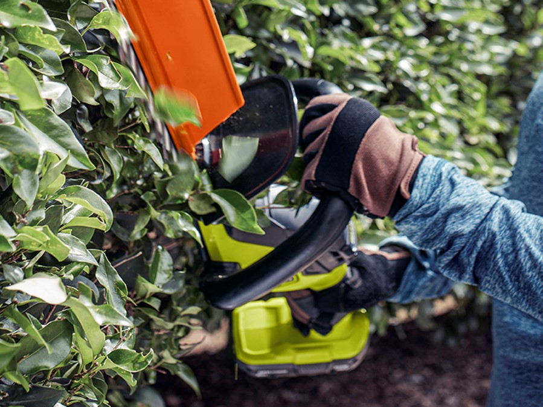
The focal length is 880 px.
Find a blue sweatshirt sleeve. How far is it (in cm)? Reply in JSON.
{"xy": [418, 274], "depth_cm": 103.1}
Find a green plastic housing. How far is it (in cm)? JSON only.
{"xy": [276, 323], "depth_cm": 107.4}
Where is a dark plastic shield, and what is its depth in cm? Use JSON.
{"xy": [259, 127], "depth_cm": 81.8}
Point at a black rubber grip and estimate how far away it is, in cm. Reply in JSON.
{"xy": [281, 258], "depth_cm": 80.3}
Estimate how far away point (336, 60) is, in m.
1.05
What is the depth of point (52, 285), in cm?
61.6
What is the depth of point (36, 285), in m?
0.61
